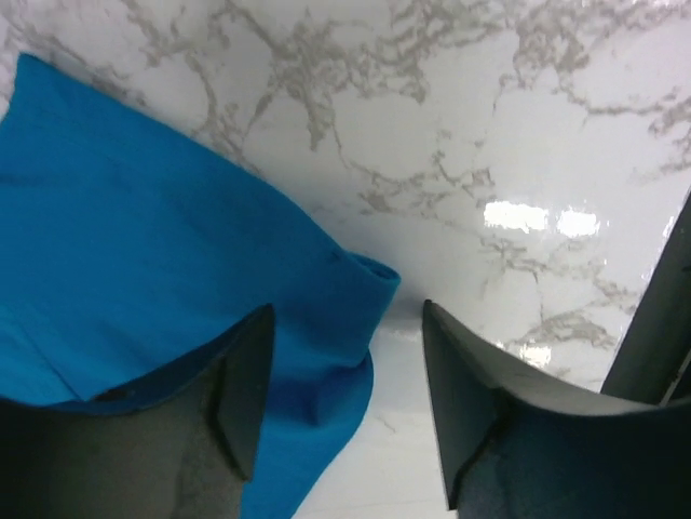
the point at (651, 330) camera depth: 14.5 cm
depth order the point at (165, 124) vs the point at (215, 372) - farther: the point at (165, 124)
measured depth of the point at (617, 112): 11.6 cm
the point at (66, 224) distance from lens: 14.8 cm
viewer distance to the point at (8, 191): 14.4 cm
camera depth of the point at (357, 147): 12.8 cm
